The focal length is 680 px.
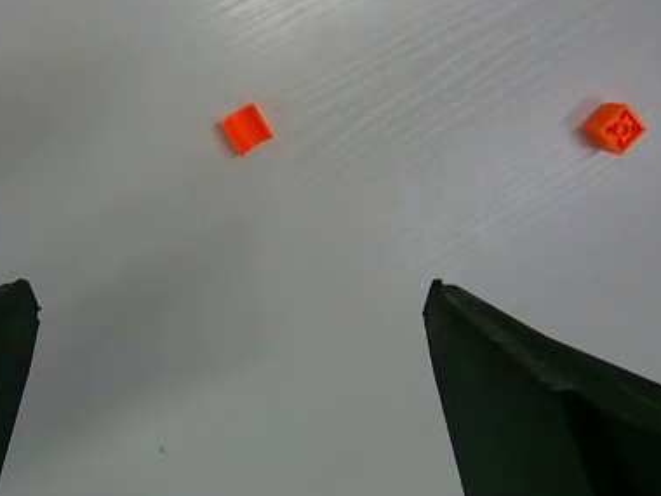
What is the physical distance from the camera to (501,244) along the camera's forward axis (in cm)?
31.8

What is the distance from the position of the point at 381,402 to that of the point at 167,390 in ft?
0.327

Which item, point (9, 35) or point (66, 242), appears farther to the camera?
point (66, 242)

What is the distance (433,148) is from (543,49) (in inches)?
2.47

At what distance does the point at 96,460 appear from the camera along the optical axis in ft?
0.986

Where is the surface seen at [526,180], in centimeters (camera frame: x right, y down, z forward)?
(8.6, -3.0, 31.2)

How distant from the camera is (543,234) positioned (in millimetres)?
322

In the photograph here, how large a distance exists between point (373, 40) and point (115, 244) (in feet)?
0.444

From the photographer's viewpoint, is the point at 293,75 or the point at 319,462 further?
the point at 319,462

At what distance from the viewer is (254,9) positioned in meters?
0.264

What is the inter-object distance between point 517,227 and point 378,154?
7.5cm

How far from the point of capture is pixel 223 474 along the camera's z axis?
0.317 metres

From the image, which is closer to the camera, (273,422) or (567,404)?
(567,404)

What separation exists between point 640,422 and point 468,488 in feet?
0.189

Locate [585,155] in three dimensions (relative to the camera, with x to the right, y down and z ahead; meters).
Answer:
(0.113, -0.042, 0.316)

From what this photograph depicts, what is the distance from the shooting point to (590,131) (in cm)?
30.9

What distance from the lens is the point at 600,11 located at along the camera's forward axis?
0.979ft

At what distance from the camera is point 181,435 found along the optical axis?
30.7 centimetres

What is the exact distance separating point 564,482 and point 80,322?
23.5cm

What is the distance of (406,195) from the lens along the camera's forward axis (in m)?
0.301

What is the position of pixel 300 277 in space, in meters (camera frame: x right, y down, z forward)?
(-0.014, 0.013, 0.299)

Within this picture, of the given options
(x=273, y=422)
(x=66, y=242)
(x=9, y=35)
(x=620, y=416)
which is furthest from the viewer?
(x=273, y=422)

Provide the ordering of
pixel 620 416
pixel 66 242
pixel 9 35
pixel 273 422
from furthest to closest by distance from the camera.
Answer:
pixel 273 422, pixel 66 242, pixel 9 35, pixel 620 416
